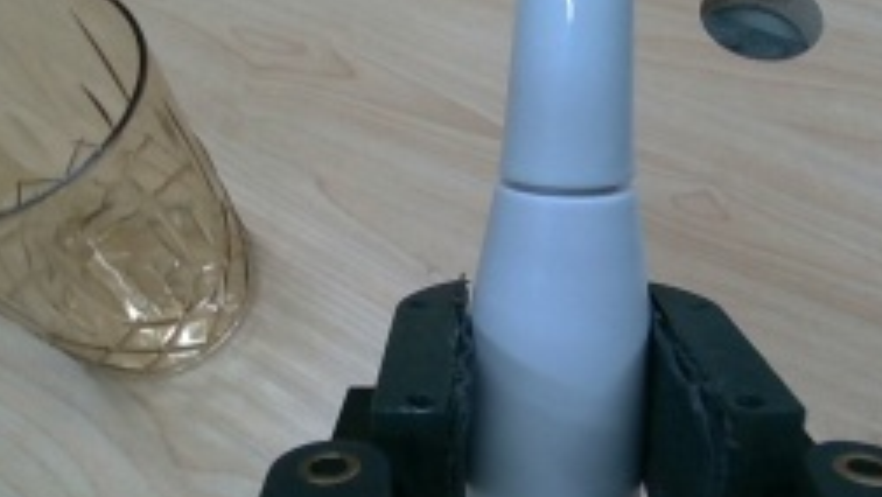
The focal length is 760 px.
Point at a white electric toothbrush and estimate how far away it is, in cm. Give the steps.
Location: (561, 309)
Edges: (474, 295), (645, 300)
Size in the image = sqrt((645 - 474)**2 + (300 - 295)**2) = 171 px
Actual size ~ 2.0 cm
Depth = focal length * actual size / size in the image = 760 * 2.0 / 171 = 8.9 cm
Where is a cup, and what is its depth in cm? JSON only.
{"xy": [8, 148], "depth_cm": 22.7}
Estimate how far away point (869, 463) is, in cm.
7.1
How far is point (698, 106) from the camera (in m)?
0.292
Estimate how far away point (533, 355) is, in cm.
8.7
